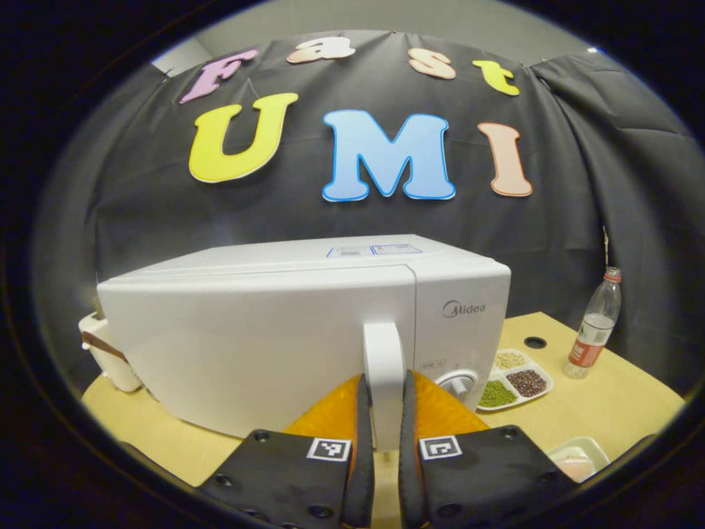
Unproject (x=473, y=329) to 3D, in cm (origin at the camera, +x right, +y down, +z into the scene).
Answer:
(8.3, 5.2, 14.1)

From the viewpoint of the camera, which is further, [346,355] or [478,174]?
[478,174]

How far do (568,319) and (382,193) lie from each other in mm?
849

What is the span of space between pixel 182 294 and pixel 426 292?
0.535 ft

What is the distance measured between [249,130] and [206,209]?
10.63 inches

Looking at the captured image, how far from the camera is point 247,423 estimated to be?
6.19 inches

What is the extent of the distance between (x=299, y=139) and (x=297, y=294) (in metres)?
0.560

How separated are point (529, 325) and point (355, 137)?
71.4 cm

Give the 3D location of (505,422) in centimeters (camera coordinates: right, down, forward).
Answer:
(20.7, 25.7, 20.4)

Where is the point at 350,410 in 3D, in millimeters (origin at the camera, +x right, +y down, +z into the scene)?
(-3, 78, 91)

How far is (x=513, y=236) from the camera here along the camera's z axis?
566mm

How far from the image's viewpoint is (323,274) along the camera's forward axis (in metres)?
0.137

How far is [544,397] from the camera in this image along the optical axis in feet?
0.719

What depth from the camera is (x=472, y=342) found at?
0.143m

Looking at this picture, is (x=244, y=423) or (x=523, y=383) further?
(x=523, y=383)

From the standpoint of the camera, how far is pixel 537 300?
581 millimetres

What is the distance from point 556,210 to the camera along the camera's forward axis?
0.535 meters

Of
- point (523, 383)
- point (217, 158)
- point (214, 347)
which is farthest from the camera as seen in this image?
point (217, 158)

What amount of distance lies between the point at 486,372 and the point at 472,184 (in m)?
0.584

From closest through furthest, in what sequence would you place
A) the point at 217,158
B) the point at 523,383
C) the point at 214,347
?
the point at 214,347 → the point at 523,383 → the point at 217,158

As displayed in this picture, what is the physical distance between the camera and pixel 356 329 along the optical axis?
0.136 m

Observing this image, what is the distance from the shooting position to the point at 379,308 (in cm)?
13.4

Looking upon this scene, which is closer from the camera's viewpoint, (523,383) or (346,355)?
(346,355)
